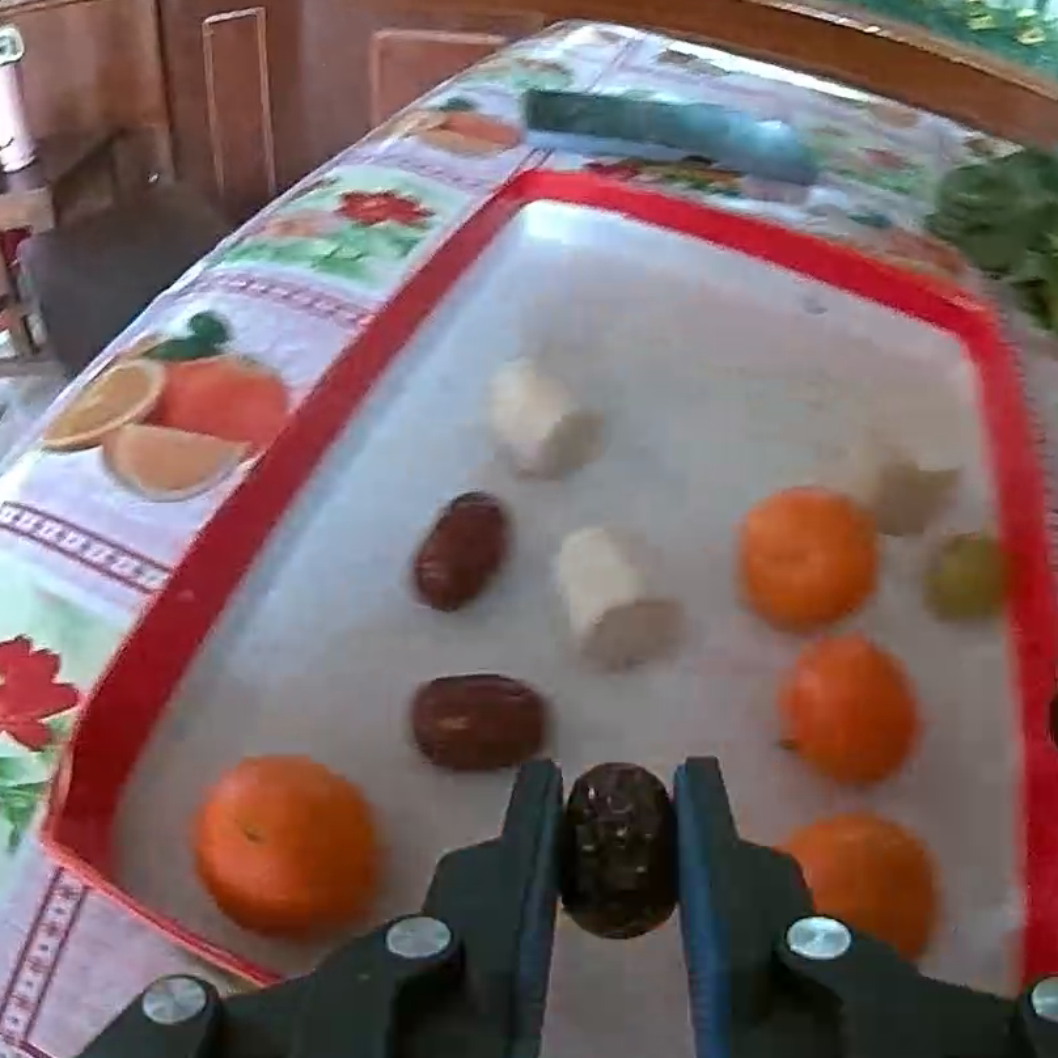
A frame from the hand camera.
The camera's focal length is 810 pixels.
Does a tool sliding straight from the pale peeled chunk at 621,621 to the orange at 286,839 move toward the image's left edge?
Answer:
yes
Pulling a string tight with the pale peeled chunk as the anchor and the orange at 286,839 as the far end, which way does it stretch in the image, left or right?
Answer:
left
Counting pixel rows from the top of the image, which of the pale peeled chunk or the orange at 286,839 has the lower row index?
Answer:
the pale peeled chunk
